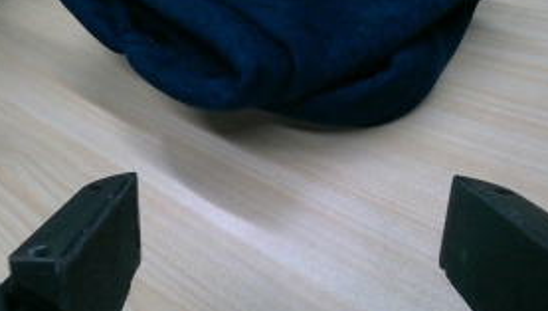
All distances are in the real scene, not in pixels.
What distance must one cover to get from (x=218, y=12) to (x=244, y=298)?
11.5 cm

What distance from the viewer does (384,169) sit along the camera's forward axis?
182 mm

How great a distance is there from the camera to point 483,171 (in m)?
0.176

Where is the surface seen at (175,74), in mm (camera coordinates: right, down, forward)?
(-40, -33, 174)

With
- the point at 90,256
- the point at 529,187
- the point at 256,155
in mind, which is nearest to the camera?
the point at 90,256

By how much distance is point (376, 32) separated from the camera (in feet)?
0.591

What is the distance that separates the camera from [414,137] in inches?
7.54

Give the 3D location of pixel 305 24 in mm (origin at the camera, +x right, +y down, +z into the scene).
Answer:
(12, -52, 175)

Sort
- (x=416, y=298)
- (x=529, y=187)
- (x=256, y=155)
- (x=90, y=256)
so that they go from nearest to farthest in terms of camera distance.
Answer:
1. (x=90, y=256)
2. (x=416, y=298)
3. (x=529, y=187)
4. (x=256, y=155)

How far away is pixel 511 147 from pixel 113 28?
189 millimetres

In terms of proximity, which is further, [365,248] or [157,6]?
[157,6]

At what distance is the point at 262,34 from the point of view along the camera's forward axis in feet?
0.571

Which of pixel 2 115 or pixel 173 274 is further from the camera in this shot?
pixel 2 115

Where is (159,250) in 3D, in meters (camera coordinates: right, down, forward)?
(-0.046, 0.038, 0.168)

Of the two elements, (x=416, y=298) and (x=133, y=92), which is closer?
(x=416, y=298)

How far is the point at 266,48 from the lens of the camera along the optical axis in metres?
0.164

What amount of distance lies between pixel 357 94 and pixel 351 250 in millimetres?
63

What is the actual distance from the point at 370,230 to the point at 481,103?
0.280ft

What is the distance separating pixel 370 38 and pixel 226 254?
0.104 metres

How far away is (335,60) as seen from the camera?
0.173 metres

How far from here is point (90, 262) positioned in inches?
2.59

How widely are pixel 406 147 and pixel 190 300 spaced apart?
10.9cm

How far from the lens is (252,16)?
185mm
